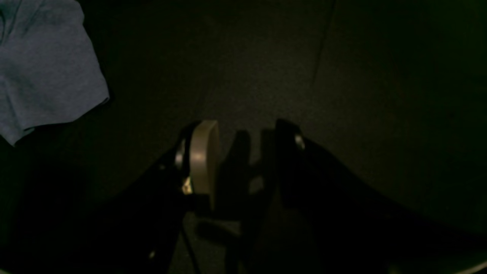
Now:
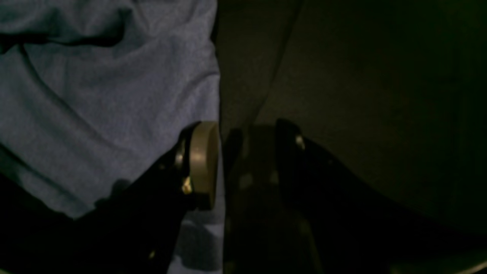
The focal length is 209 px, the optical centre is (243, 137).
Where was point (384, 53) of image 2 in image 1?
[426, 51]
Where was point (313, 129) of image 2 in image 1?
[359, 138]
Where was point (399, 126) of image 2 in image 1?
[454, 127]
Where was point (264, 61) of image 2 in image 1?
[300, 72]
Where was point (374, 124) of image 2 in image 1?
[426, 127]
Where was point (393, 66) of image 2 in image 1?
[437, 63]
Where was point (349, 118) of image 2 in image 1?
[396, 123]
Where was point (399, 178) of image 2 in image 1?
[461, 183]
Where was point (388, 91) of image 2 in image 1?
[436, 90]
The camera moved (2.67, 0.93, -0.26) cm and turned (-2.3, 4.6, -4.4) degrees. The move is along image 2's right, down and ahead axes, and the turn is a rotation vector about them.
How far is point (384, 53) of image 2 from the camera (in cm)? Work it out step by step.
Same point in image 1: (426, 51)
Lens distortion: small
Corrected for the turn = (426, 51) rotated by (2.3, -4.6, 4.4) degrees = (407, 60)
Parallax in x = 407 − 384 = 23 px
Pixels from centre = 407 − 243 = 164 px
Depth = (focal length × move right − pixels from centre × move ahead) ÷ parallax = (209 × 2.67 − 164 × (-0.26)) ÷ 23 = (558.03 − (-42.64)) ÷ 23 = 600.67 ÷ 23 = 26.1 cm
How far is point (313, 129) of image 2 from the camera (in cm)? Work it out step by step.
Same point in image 1: (359, 138)
Lens distortion: small
Corrected for the turn = (359, 138) rotated by (2.3, -4.6, 4.4) degrees = (338, 138)
Parallax in x = 338 − 313 = 25 px
Pixels from centre = 338 − 243 = 95 px
Depth = (focal length × move right − pixels from centre × move ahead) ÷ parallax = (209 × 2.67 − 95 × (-0.26)) ÷ 25 = (558.03 − (-24.7)) ÷ 25 = 582.73 ÷ 25 = 23.3 cm
